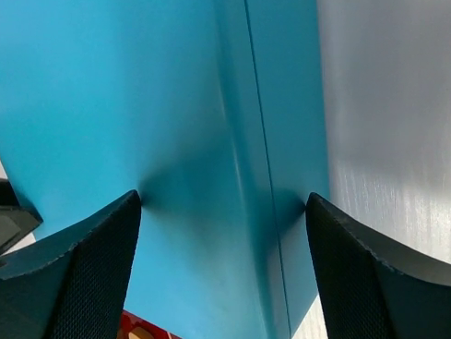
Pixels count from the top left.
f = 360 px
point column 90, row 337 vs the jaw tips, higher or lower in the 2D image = lower
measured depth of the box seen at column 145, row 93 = 0.120 metres
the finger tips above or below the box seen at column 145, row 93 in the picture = below
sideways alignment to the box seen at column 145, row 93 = left by 0.025 metres
